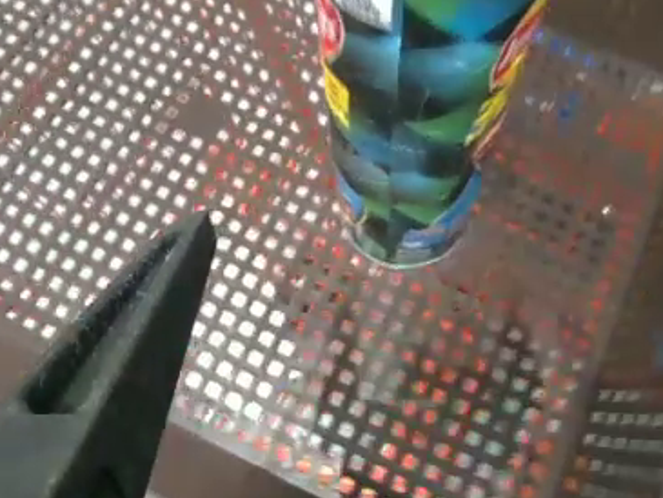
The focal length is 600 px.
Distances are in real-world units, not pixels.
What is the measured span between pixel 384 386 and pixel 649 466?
0.382 ft

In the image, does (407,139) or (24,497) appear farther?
(407,139)

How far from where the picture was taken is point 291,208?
0.300 meters

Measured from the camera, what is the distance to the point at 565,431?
0.848ft

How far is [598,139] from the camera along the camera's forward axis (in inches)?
11.71

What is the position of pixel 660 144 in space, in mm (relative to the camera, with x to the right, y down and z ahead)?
(170, -54, 293)

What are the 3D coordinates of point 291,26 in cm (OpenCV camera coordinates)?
(-1.9, -11.7, 32.2)

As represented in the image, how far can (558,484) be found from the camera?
0.249m

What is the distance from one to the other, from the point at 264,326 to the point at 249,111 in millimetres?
109

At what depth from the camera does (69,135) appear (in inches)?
12.43

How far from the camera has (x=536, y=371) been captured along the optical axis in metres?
0.271

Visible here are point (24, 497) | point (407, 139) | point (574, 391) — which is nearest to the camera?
point (24, 497)

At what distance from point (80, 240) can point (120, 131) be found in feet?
0.192

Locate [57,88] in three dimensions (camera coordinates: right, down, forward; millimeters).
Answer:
(-136, -81, 322)

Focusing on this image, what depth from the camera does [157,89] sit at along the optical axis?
0.319 m

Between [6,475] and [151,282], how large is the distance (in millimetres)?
41

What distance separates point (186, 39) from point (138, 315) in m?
0.258

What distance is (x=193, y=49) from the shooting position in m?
0.323

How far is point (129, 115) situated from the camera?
31.8 centimetres

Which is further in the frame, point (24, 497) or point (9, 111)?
point (9, 111)

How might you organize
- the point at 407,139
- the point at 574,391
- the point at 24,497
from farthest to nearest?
1. the point at 574,391
2. the point at 407,139
3. the point at 24,497

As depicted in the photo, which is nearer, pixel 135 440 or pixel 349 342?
pixel 135 440
